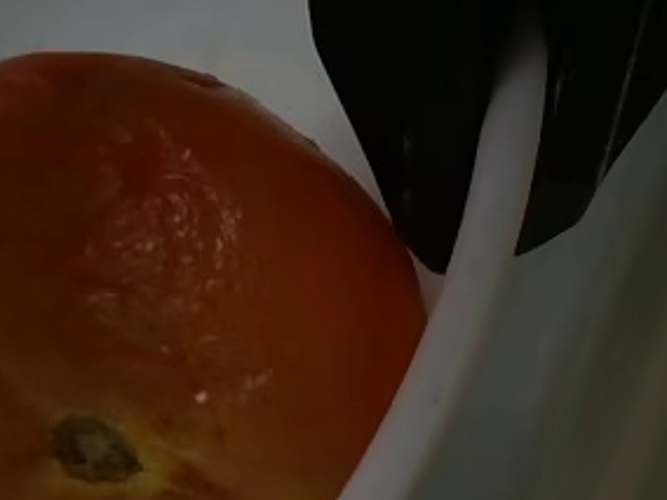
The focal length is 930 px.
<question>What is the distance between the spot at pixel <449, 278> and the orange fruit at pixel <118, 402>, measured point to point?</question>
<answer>3.6 centimeters.</answer>
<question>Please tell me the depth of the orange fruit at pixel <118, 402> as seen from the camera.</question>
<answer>9.0 centimeters.</answer>
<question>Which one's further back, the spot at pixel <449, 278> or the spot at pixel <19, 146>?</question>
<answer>The spot at pixel <19, 146>.</answer>
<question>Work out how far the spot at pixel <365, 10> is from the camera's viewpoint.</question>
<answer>7.2 centimeters.</answer>
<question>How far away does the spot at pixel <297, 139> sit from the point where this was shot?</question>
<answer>10.2 centimeters.</answer>
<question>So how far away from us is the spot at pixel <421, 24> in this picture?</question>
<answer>7.0 centimeters.</answer>
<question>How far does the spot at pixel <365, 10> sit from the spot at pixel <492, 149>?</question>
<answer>1.4 centimeters.</answer>
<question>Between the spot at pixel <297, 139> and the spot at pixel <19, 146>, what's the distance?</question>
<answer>2.8 centimeters.</answer>
